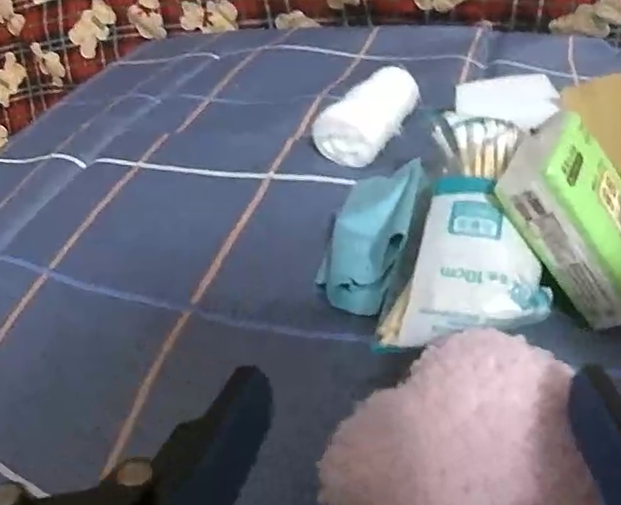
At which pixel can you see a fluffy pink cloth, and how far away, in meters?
[465,468], 0.097 meters

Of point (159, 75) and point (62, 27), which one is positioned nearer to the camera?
point (159, 75)

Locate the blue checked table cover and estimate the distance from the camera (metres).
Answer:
[56,275], 0.218 metres

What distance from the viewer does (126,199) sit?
0.849ft

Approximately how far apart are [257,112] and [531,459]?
10.72 inches

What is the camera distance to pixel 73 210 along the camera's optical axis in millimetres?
259

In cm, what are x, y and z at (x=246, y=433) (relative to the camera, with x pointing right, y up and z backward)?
(-1.5, -3.9, -10.1)

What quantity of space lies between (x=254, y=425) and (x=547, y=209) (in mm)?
105

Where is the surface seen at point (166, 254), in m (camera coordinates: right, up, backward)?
(-0.067, -0.001, -0.220)

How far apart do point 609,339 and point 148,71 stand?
425mm

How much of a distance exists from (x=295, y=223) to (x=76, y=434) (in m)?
0.131

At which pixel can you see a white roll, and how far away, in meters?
(365, 119), 0.245 meters

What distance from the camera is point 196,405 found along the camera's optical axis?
0.159 m

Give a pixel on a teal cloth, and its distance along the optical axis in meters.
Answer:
(369, 243), 0.170 meters

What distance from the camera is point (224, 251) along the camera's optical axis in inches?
8.48

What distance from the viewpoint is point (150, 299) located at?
200 millimetres

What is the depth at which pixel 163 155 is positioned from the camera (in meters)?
0.289

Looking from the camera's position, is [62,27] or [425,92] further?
[62,27]

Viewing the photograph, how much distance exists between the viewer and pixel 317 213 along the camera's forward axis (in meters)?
0.226

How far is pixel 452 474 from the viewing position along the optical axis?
0.321 ft

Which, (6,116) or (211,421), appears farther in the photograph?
(6,116)
